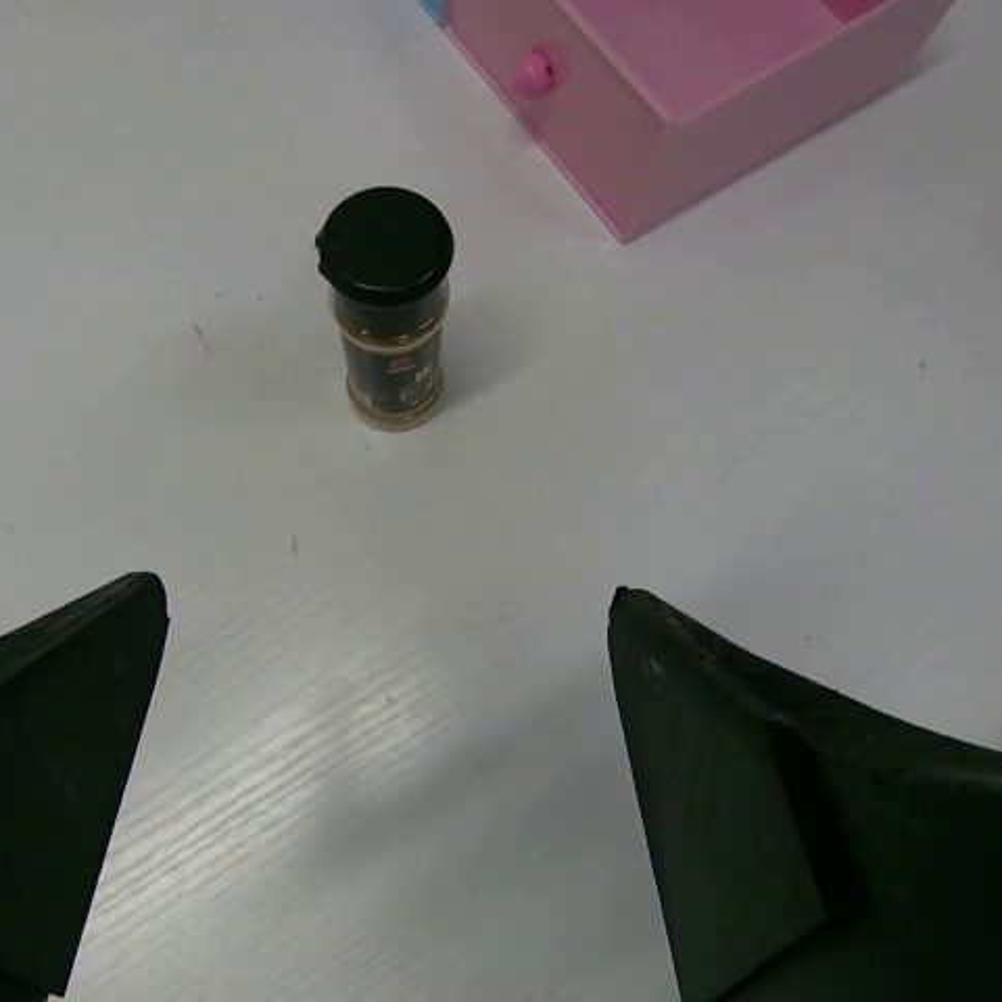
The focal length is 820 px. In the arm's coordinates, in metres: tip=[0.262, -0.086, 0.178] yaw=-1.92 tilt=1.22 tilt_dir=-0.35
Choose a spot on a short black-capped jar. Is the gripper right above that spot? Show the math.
Short black-capped jar: at (385, 241)
Going straight down, the gripper lands at: (407, 700)
Error right in the picture ≈ -0.005 m
Error up in the picture ≈ 0.122 m
Picture right, in the arm's axes = (cos(yaw), sin(yaw)) = (cos(-1.92), sin(-1.92)) = (-0.342, -0.940)
Picture up, in the arm's axes = (-sin(yaw), cos(yaw)) = (0.940, -0.342)
Move = error right × picture right + error up × picture up = -0.005 × (-0.342, -0.940) + 0.122 × (0.940, -0.342) = (0.116, -0.037) m
Target = tip + move = (0.262, -0.086) + (0.116, -0.037) = (0.378, -0.123) m
Distance to move = √(0.116² + (-0.037)²) = 0.122 m
Lined up (within 0.02 m)? 0.122 ≥ 0.02, so no
